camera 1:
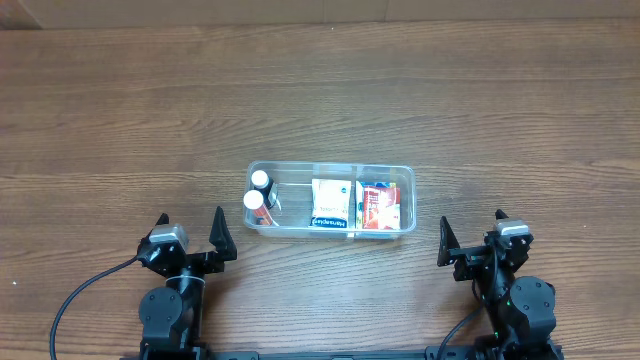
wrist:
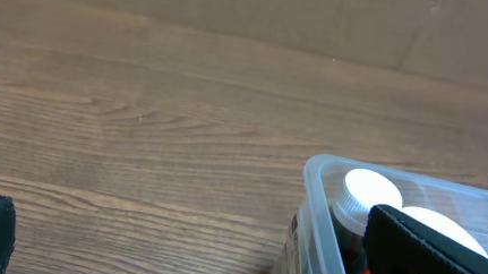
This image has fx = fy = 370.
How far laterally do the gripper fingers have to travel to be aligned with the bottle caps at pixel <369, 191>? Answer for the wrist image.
92 millimeters to the right to line up with the bottle caps at pixel <369, 191>.
